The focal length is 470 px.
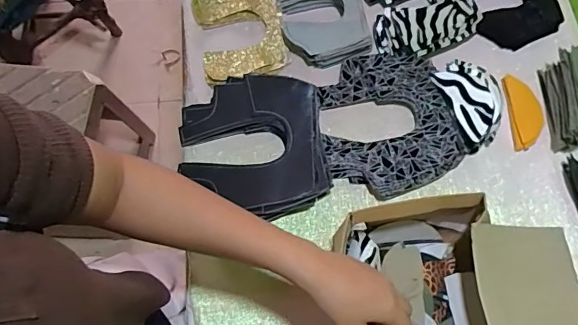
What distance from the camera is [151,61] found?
1.501 m

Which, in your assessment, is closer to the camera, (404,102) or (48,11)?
(404,102)

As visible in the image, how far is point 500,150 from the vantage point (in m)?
0.645

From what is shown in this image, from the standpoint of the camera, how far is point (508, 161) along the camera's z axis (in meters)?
0.642

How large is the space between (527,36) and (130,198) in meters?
0.611

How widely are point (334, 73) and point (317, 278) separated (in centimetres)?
35.3

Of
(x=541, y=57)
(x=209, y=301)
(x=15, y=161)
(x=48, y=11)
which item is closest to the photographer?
(x=15, y=161)

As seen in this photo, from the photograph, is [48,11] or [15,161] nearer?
[15,161]

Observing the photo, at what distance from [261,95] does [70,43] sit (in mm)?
1138

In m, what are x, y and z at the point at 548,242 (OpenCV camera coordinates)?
(0.328, 0.101, 0.594)

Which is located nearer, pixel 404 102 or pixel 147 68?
pixel 404 102

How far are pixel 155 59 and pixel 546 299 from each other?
128.6cm

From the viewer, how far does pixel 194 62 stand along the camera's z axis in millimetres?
676

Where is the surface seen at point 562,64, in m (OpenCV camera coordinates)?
(0.373, -0.133, 0.642)

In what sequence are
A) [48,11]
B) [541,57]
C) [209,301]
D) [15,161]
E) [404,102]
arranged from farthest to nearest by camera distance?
1. [48,11]
2. [541,57]
3. [404,102]
4. [209,301]
5. [15,161]

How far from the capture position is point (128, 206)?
0.395 meters

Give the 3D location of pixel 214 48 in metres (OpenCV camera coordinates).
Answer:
(-0.109, -0.168, 0.691)

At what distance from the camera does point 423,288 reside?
550 millimetres

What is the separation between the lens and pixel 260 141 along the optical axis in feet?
2.146

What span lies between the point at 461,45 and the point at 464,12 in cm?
5.1

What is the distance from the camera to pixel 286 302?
56.8 centimetres

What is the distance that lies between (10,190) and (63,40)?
4.742ft

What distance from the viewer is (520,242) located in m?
0.582
